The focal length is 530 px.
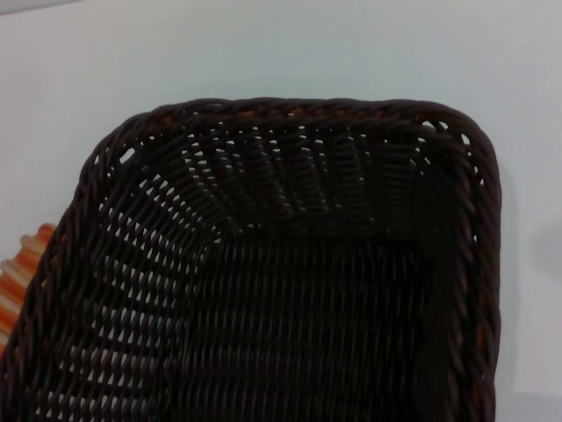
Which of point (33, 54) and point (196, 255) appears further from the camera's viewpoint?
point (33, 54)

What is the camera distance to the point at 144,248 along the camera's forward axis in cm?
31.5

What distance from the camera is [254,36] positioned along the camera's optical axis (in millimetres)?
427

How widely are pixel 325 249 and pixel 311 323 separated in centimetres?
4.7

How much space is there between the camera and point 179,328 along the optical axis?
334 mm

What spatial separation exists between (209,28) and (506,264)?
0.983ft

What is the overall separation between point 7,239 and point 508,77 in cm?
37.3

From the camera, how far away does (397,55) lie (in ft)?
1.25

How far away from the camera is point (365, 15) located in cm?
40.4

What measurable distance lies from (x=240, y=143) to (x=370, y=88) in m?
0.14

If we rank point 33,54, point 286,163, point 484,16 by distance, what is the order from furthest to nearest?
point 33,54 → point 484,16 → point 286,163

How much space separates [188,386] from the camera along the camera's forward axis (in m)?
0.32

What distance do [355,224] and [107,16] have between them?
32.6 cm

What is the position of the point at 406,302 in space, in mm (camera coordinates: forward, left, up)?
(301, -67, -51)

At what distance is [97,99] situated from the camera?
1.455 feet

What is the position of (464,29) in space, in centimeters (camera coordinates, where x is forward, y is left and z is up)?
(37.3, -12.3, 12.7)

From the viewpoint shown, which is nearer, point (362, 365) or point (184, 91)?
point (362, 365)

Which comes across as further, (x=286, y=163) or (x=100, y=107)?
(x=100, y=107)

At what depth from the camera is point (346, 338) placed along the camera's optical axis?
303 millimetres

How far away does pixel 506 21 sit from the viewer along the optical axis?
1.199 ft

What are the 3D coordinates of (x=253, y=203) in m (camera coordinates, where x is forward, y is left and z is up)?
(0.326, 0.021, 0.005)

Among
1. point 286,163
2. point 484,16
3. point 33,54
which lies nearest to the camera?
point 286,163

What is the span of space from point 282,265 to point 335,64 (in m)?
0.16
